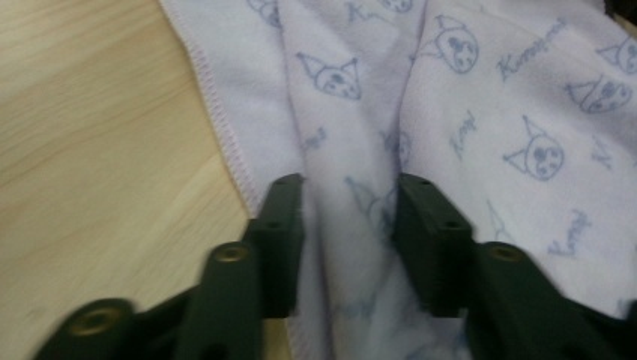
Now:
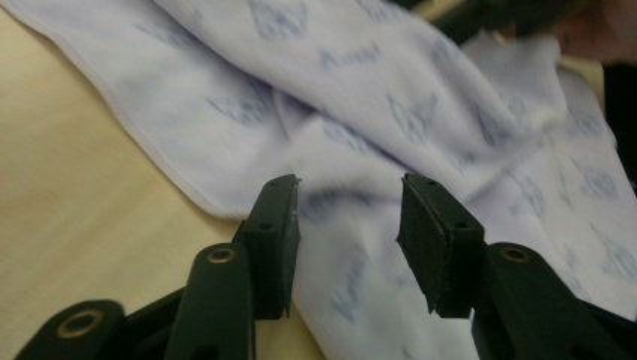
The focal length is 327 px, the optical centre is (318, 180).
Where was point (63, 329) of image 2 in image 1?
on the gripper
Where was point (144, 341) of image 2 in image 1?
on the gripper
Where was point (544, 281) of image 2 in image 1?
on the gripper
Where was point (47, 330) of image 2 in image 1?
on the gripper
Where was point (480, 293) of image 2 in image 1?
on the gripper
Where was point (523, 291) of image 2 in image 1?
on the gripper
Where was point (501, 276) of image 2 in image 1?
on the gripper
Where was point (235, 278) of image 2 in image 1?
on the gripper
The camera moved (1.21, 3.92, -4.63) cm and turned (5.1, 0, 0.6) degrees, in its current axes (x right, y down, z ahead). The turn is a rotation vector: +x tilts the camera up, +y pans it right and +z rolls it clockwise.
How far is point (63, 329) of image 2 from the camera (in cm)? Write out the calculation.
Match in image 1: it moves with the camera, so can't triangulate
Estimated depth ~ 5.3 cm
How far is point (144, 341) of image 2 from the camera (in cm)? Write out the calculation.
Match in image 1: it moves with the camera, so can't triangulate
Estimated depth ~ 6.0 cm
